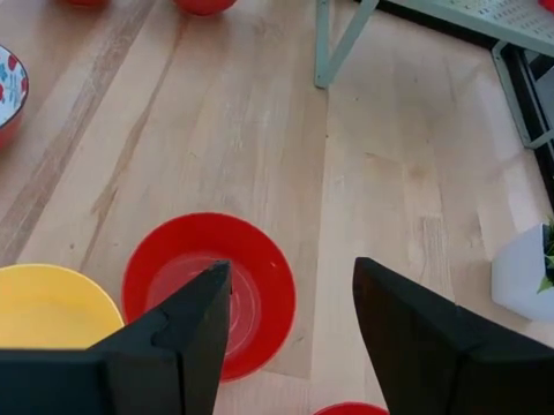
Operator: gripper close to the red bowl at x=201, y=238: should it move right or left to back off?
a. left b. right
Robot: b
Operator: To move the yellow bowl at x=35, y=306 onto the spot where the red bowl at x=201, y=238 is, which way and how far in camera left/right, up/down and forward/back?
a. right by 10.6 centimeters, up by 4.3 centimeters, forward by 4.5 centimeters b. right by 10.6 centimeters, down by 4.3 centimeters, forward by 4.5 centimeters c. left by 10.6 centimeters, down by 4.3 centimeters, forward by 4.5 centimeters d. left by 10.6 centimeters, up by 4.3 centimeters, forward by 4.5 centimeters
Robot: a
